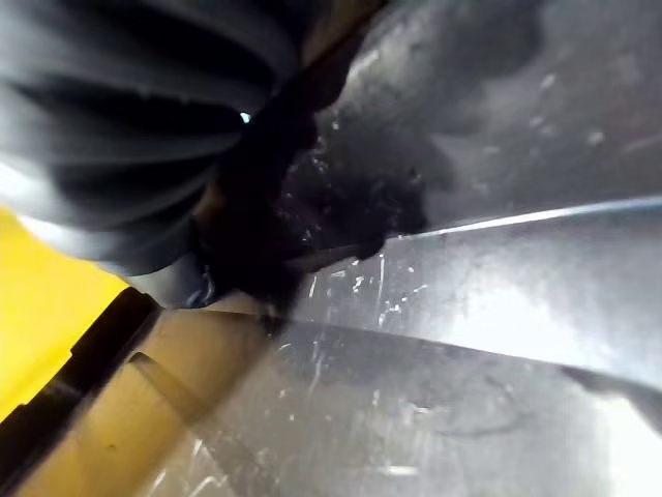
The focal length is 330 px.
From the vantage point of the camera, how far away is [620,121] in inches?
2.57

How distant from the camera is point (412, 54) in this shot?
0.207 feet

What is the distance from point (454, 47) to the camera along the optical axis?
6.6 centimetres

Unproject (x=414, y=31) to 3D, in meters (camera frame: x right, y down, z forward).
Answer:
(0.019, -0.044, 0.062)

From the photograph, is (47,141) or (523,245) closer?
(47,141)

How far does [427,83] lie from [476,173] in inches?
0.92

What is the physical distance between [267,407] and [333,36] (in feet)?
0.29

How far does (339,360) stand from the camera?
0.269ft

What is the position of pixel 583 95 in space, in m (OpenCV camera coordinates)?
(0.059, -0.037, 0.071)

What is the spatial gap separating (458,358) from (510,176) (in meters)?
0.04

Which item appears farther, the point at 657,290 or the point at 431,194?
the point at 431,194

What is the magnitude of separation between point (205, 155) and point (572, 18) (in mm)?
78

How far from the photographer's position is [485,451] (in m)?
0.05

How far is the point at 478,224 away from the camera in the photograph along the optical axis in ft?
0.27

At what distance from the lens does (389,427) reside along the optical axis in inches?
2.56

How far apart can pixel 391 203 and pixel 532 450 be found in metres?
0.06

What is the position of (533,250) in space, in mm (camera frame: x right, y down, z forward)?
(47, -3, 70)

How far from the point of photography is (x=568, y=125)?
0.07 m

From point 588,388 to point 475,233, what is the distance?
0.04 m

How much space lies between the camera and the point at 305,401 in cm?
8.1
